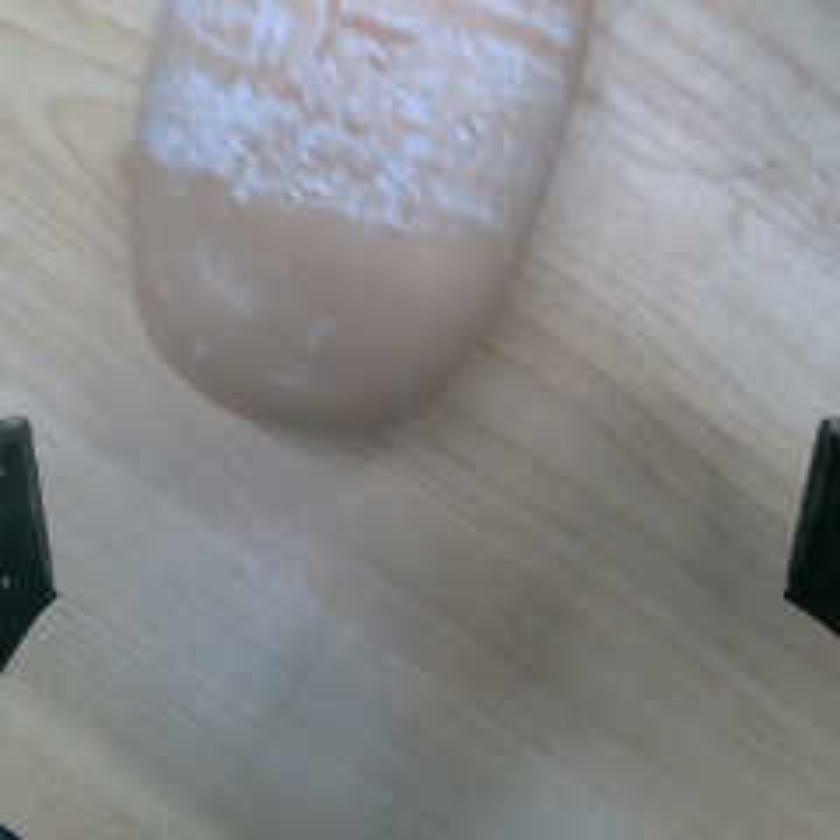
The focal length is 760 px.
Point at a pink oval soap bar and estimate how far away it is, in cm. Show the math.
Pixel: (348, 134)
Opposite edges: (134, 213), (533, 213)
Apparent span = 533 - 134 = 399 px
Actual span ≈ 5.4 cm
Distance = focal length · actual span / apparent span = 760 · 5.4 / 399 = 10.3 cm
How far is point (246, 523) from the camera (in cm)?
13.4
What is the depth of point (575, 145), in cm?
11.5
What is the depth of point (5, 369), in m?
0.136
